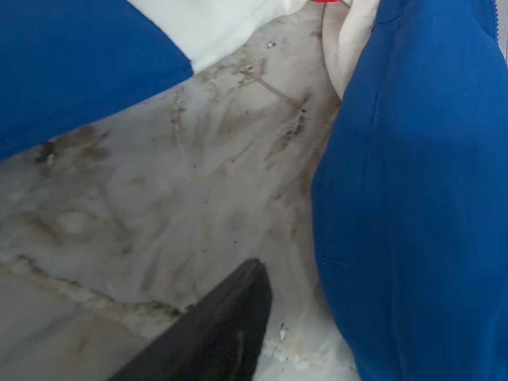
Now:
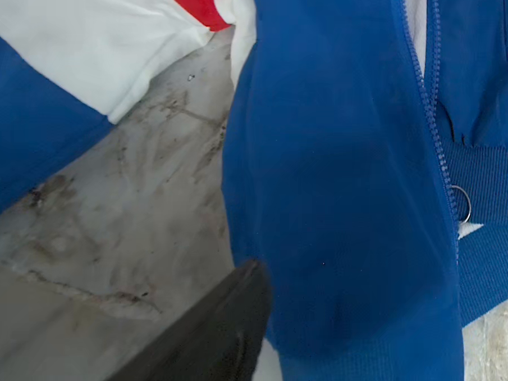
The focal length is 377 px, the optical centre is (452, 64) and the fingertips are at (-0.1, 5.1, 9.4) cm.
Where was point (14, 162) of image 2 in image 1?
[58, 92]
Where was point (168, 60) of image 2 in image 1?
[267, 18]
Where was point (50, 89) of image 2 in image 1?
[124, 10]
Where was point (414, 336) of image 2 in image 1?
out of view
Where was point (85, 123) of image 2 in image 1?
[166, 64]
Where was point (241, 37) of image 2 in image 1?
[361, 16]
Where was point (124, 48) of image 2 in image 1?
out of view
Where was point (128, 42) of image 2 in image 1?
out of view
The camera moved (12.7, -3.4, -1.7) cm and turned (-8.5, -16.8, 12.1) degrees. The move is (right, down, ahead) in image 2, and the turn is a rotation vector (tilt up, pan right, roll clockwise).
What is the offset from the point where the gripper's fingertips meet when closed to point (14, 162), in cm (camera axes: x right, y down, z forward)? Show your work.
Same point in image 1: (58, 92)
Lens distortion: small
Without the rotation = (58, 92) rotated by (8.5, 16.8, -12.1) degrees = (247, 91)
Parallax in x = 247 - 14 = 233 px
Pixels from centre = 247 - 452 = -205 px
Depth = (focal length × move right - pixels from centre × move ahead) / parallax = (377 × 12.7 - (-205) × (-1.7)) / 233 = (4787.9 - 348.5) / 233 = 4439.4 / 233 = 19.1 cm
Right of the camera ≈ -22.3 cm
Down from the camera ≈ 4.6 cm
From the fingertips = (right, down, depth) - fingertips = (-22.3, 4.6, 19.1) - (-0.1, 5.1, 9.4) = (-22.2, -0.5, 9.7) cm
Between the fingers? no
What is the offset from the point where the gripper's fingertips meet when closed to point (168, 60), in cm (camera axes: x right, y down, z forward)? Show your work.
Same point in image 1: (267, 18)
Lens distortion: small
Without the rotation = (267, 18) rotated by (8.5, 16.8, -12.1) degrees = (376, -7)
Parallax in x = 376 - 168 = 208 px
Pixels from centre = 376 - 452 = -76 px
Depth = (focal length × move right - pixels from centre × move ahead) / parallax = (377 × 12.7 - (-76) × (-1.7)) / 208 = (4787.9 - 129.2) / 208 = 4658.7 / 208 = 22.4 cm
Right of the camera = (x - centre x) × depth / focal length = (168 - 452) × 22.4 / 377 = -16.9 cm
Down from the camera = (y - centre y) × depth / focal length = (60 - 64) × 22.4 / 377 = -0.2 cm
From the fingertips = (right, down, depth) - fingertips = (-16.9, -0.2, 22.4) - (-0.1, 5.1, 9.4) = (-16.8, -5.3, 13.0) cm
Between the fingers? no
